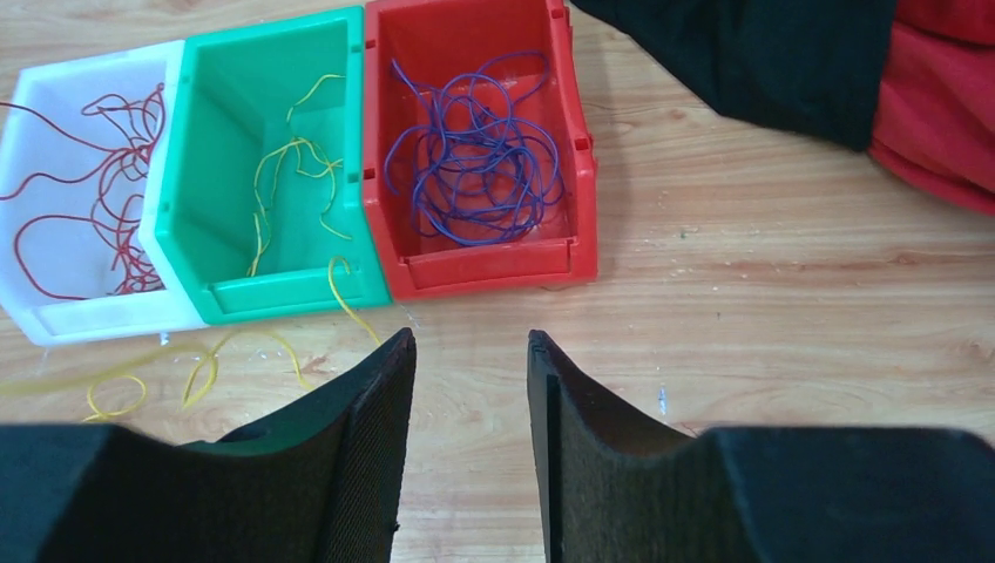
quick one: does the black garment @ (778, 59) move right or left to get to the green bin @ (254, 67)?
left
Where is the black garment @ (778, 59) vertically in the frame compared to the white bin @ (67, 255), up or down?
up
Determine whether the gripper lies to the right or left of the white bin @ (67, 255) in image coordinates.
right
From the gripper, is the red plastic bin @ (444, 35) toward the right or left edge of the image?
left
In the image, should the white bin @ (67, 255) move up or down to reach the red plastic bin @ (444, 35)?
up
